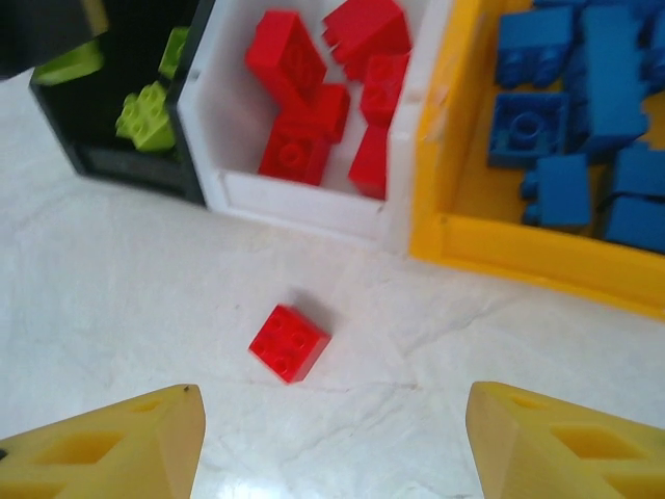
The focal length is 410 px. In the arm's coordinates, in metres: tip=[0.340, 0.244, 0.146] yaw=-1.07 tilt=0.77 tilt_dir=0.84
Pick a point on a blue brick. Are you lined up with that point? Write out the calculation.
Blue brick: at (559, 187)
Spot straight below the gripper: (413, 378)
Offset right in the image ~ 0.073 m
Offset up in the image ~ 0.080 m
Image right, in the arm's axes = (cos(yaw), sin(yaw)) = (cos(-1.07), sin(-1.07)) = (0.480, -0.877)
Image up, in the arm's axes = (-sin(yaw), cos(yaw)) = (0.877, 0.480)
Move = offset right * image right + offset up * image up = 0.073 * (0.480, -0.877) + 0.080 * (0.877, 0.480) = (0.105, -0.026) m
New position = tip + move = (0.340, 0.244) + (0.105, -0.026) = (0.445, 0.218) m
Length of the move = sqrt(0.105**2 + (-0.026)**2) = 0.108 m
Lined up (within 0.02 m)? 0.108 >= 0.02, so no
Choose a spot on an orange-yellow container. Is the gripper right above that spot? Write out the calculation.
Orange-yellow container: at (468, 203)
Spot straight below the gripper: (413, 378)
Offset right in the image ~ 0.036 m
Offset up in the image ~ 0.089 m
Image right, in the arm's axes = (cos(yaw), sin(yaw)) = (cos(-1.07), sin(-1.07)) = (0.480, -0.877)
Image up, in the arm's axes = (-sin(yaw), cos(yaw)) = (0.877, 0.480)
Move = offset right * image right + offset up * image up = 0.036 * (0.480, -0.877) + 0.089 * (0.877, 0.480) = (0.095, 0.011) m
New position = tip + move = (0.340, 0.244) + (0.095, 0.011) = (0.435, 0.255) m
Length of the move = sqrt(0.095**2 + 0.011**2) = 0.096 m
Lined up (within 0.02 m)? 0.096 >= 0.02, so no
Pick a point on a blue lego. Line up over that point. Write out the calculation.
Blue lego: at (530, 122)
Spot straight below the gripper: (413, 378)
Offset right in the image ~ 0.068 m
Offset up in the image ~ 0.119 m
Image right, in the arm's axes = (cos(yaw), sin(yaw)) = (cos(-1.07), sin(-1.07)) = (0.480, -0.877)
Image up, in the arm's axes = (-sin(yaw), cos(yaw)) = (0.877, 0.480)
Move = offset right * image right + offset up * image up = 0.068 * (0.480, -0.877) + 0.119 * (0.877, 0.480) = (0.137, -0.003) m
New position = tip + move = (0.340, 0.244) + (0.137, -0.003) = (0.477, 0.241) m
Length of the move = sqrt(0.137**2 + (-0.003)**2) = 0.137 m
Lined up before moving (within 0.02 m)? 0.137 >= 0.02, so no
